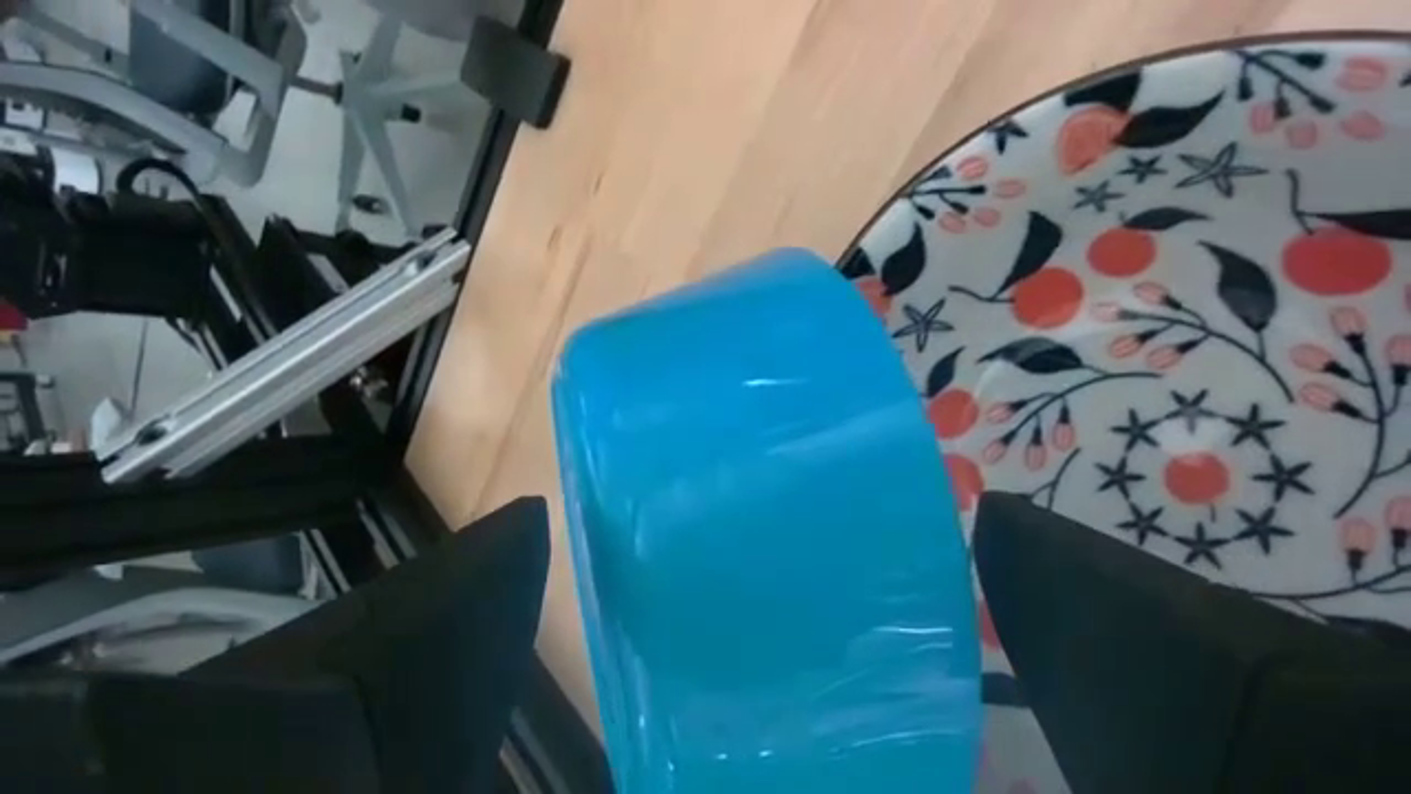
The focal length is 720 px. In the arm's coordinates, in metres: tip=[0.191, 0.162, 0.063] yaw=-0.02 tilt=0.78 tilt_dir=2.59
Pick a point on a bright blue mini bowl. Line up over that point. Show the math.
Bright blue mini bowl: at (761, 519)
Where the gripper would land: (767, 522)
Offset right in the image ≈ 0.004 m
Offset up in the image ≈ 0.001 m
Image right, in the arm's axes = (cos(yaw), sin(yaw)) = (cos(-0.02), sin(-0.02)) = (1.000, -0.020)
Image up, in the arm's axes = (-sin(yaw), cos(yaw)) = (0.020, 1.000)
Move = offset right · image right + offset up · image up = 0.004 · (1.000, -0.020) + 0.001 · (0.020, 1.000) = (0.004, 0.001) m
Target = tip + move = (0.191, 0.162) + (0.004, 0.001) = (0.195, 0.163) m
Length of the move = √(0.004² + 0.001²) = 0.004 m
Lined up to begin with (within 0.02 m)? 0.004 < 0.02, so yes
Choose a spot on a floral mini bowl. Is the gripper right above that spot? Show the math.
Floral mini bowl: at (1169, 353)
Where the gripper would land: (767, 522)
Offset right in the image ≈ 0.044 m
Offset up in the image ≈ 0.027 m
Image right, in the arm's axes = (cos(yaw), sin(yaw)) = (cos(-0.02), sin(-0.02)) = (1.000, -0.020)
Image up, in the arm's axes = (-sin(yaw), cos(yaw)) = (0.020, 1.000)
Move = offset right · image right + offset up · image up = 0.044 · (1.000, -0.020) + 0.027 · (0.020, 1.000) = (0.045, 0.026) m
Target = tip + move = (0.191, 0.162) + (0.045, 0.026) = (0.236, 0.188) m
Length of the move = √(0.045² + 0.026²) = 0.052 m
Lined up (within 0.02 m)? 0.052 ≥ 0.02, so no
